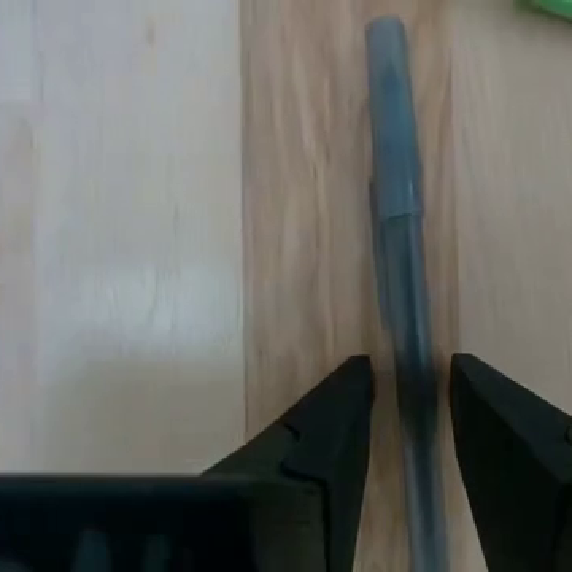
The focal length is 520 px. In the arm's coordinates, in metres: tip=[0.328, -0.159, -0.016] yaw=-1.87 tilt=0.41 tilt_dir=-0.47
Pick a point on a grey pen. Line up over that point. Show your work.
Grey pen: pixel (398, 208)
Going straight down, the gripper lands at: (411, 380)
Gap right in the image: about -0.005 m
Gap up in the image: about 0.033 m
Image right, in the arm's axes = (cos(yaw), sin(yaw)) = (cos(-1.87), sin(-1.87)) = (-0.295, -0.956)
Image up, in the arm's axes = (-sin(yaw), cos(yaw)) = (0.956, -0.295)
Move = gap right * image right + gap up * image up = -0.005 * (-0.295, -0.956) + 0.033 * (0.956, -0.295) = (0.033, -0.005) m
Goal = tip + move = (0.328, -0.159) + (0.033, -0.005) = (0.361, -0.164) m
Distance to move = sqrt(0.033^2 + (-0.005)^2) = 0.033 m
Lined up before moving (within 0.02 m)? 0.033 >= 0.02, so no
